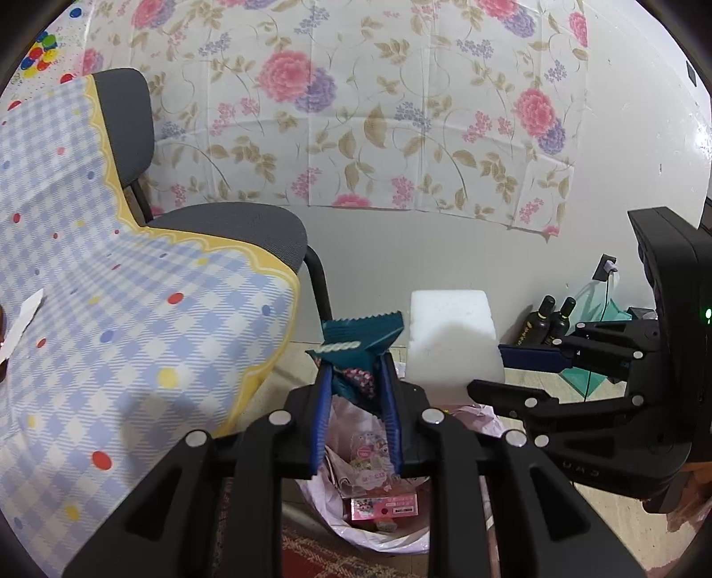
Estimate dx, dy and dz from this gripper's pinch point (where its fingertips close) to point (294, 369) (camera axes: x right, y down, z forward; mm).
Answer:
(-163, 152, 583)

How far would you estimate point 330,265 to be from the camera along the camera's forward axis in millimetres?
622

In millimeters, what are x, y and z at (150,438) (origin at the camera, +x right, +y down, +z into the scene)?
(-133, 90, 125)

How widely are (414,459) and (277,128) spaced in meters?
0.547

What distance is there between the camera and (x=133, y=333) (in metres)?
0.160

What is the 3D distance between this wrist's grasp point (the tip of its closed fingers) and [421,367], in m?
0.061

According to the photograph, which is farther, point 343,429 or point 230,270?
point 343,429

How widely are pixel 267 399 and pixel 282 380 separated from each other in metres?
0.068

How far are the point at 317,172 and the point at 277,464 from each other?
523mm

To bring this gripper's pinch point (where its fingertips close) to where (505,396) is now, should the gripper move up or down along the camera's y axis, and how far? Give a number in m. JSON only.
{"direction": "down", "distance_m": 0.020}

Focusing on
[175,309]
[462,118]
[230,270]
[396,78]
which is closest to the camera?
[175,309]

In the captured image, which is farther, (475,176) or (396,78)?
(475,176)

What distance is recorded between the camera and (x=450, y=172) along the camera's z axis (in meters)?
0.479

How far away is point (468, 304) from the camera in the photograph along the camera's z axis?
0.213 metres

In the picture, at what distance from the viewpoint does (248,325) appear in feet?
0.675

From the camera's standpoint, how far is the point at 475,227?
0.549 metres

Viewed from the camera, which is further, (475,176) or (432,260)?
(432,260)

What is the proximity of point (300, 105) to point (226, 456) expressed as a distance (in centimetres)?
53.4

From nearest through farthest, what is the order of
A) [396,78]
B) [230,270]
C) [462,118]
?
[230,270], [396,78], [462,118]

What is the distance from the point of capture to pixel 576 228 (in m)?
0.522

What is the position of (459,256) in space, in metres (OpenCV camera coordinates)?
(0.241, -0.100, 0.596)

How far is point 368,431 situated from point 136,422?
37.7 cm

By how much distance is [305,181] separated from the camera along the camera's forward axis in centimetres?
50.3

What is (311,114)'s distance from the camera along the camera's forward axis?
1.370 ft

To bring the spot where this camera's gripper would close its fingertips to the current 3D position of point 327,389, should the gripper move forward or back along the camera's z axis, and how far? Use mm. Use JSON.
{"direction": "back", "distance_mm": 36}

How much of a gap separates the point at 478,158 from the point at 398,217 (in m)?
0.212

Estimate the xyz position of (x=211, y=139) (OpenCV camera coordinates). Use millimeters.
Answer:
(-295, -330, 435)
